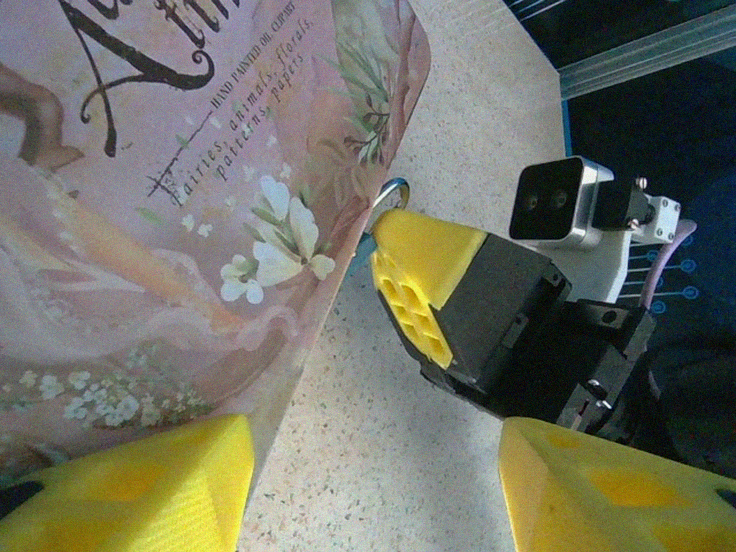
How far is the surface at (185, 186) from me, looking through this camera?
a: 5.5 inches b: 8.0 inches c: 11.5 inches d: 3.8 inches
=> d
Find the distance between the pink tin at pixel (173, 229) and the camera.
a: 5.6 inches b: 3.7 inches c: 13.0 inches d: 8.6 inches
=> b
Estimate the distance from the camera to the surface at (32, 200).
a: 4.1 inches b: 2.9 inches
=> b
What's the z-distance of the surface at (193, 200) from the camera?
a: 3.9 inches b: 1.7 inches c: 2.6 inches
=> a
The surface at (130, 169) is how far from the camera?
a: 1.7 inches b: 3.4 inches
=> b
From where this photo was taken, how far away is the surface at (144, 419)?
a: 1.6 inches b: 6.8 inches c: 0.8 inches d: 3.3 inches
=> d
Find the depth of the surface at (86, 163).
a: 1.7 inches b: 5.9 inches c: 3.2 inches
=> c
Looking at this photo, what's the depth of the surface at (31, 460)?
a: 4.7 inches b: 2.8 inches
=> b
